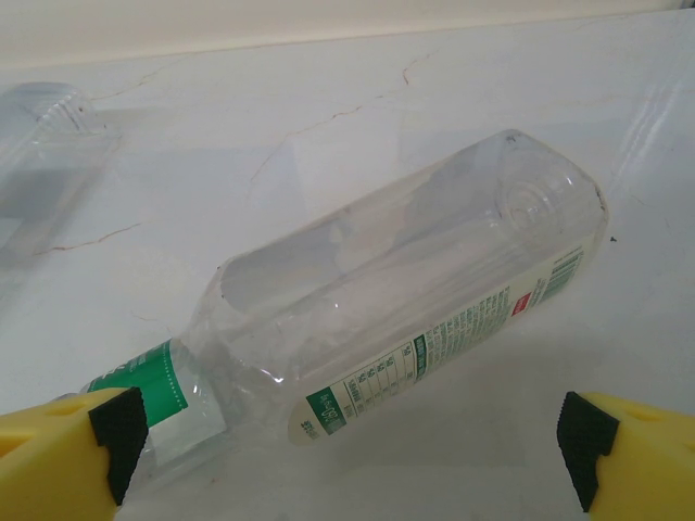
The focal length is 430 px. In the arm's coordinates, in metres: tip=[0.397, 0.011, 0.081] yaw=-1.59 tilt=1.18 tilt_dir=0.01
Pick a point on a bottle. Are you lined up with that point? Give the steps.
Bottle: pixel (315, 358)
Where the gripper would land if lowered straight down: (366, 487)
Gap right in the picture ≈ -0.011 m
Gap up in the picture ≈ 0.022 m
Picture right, in the arm's axes = (cos(yaw), sin(yaw)) = (cos(-1.59), sin(-1.59)) = (-0.019, -1.000)
Picture up, in the arm's axes = (-sin(yaw), cos(yaw)) = (1.000, -0.019)
Move = gap right · picture right + gap up · picture up = -0.011 · (-0.019, -1.000) + 0.022 · (1.000, -0.019) = (0.022, 0.011) m
Target = tip + move = (0.397, 0.011) + (0.022, 0.011) = (0.419, 0.022) m
Distance to move = √(0.022² + 0.011²) = 0.025 m
Lined up (within 0.02 m)? 0.025 ≥ 0.02, so no
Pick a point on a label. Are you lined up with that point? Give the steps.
Label: pixel (150, 371)
Where the gripper would land if lowered straight down: (366, 487)
Gap right in the picture ≈ -0.062 m
Gap up in the picture ≈ 0.022 m
Picture right, in the arm's axes = (cos(yaw), sin(yaw)) = (cos(-1.59), sin(-1.59)) = (-0.019, -1.000)
Picture up, in the arm's axes = (-sin(yaw), cos(yaw)) = (1.000, -0.019)
Move = gap right · picture right + gap up · picture up = -0.062 · (-0.019, -1.000) + 0.022 · (1.000, -0.019) = (0.023, 0.062) m
Target = tip + move = (0.397, 0.011) + (0.023, 0.062) = (0.420, 0.073) m
Distance to move = √(0.023² + 0.062²) = 0.066 m
Lined up (within 0.02 m)? 0.066 ≥ 0.02, so no
